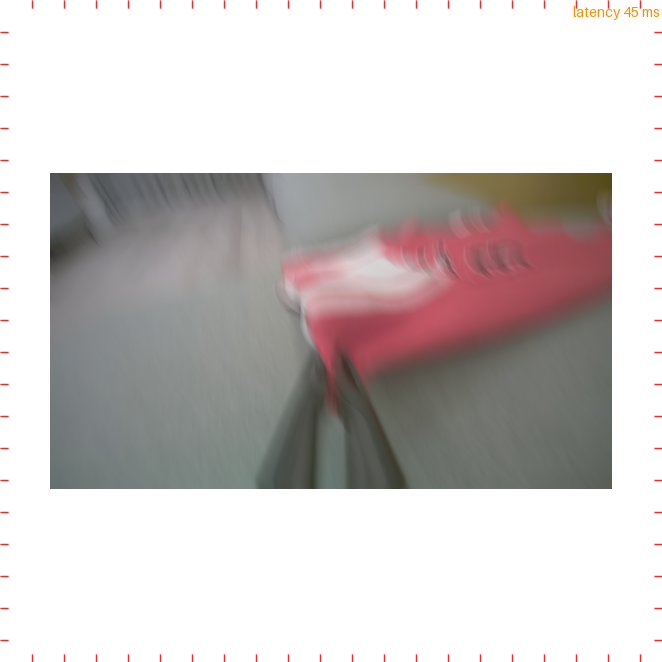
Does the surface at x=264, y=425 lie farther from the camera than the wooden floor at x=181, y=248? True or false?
False.
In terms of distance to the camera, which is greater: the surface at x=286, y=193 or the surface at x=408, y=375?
The surface at x=286, y=193.
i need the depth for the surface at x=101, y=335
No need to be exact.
About 221 millimeters.
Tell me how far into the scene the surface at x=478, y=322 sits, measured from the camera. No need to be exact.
About 154 millimeters.
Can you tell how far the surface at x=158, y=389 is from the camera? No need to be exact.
About 158 millimeters.
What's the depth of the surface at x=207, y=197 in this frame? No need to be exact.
About 2553 millimeters.
